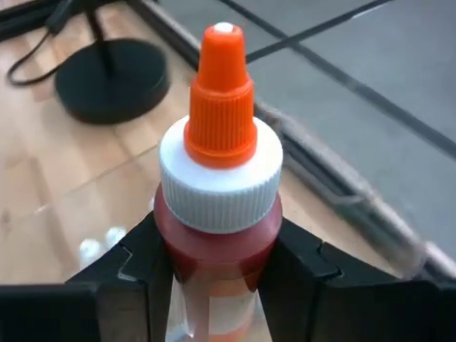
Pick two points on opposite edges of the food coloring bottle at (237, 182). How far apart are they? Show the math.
True size ≈ 2.5 cm
Endpoints: (162, 181), (279, 183)
Size in pixels = √((279 - 162)² + (183 - 181)²) = 117 px
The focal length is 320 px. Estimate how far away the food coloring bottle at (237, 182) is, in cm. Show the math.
Depth = focal length × true size / size in pixels = 320 × 2.5 / 117 = 6.8 cm
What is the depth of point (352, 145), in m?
1.40
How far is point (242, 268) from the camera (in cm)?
7.4
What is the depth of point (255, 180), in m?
0.06
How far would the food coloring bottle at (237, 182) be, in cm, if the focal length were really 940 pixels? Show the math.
Depth = focal length × true size / size in pixels = 940 × 2.5 / 117 = 20.1 cm
